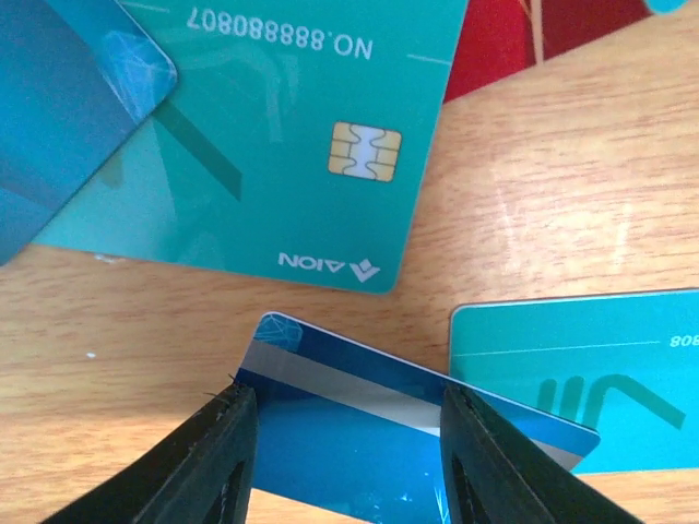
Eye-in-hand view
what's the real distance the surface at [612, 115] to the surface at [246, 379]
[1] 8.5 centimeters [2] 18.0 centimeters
1
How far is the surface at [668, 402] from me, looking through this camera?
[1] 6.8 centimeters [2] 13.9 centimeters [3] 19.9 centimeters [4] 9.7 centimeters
4
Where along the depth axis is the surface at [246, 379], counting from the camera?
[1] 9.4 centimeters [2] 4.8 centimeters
1
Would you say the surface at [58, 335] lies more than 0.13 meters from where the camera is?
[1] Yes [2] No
2
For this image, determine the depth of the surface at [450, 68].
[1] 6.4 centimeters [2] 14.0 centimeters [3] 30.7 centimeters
1
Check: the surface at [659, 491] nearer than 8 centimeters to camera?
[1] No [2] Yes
1
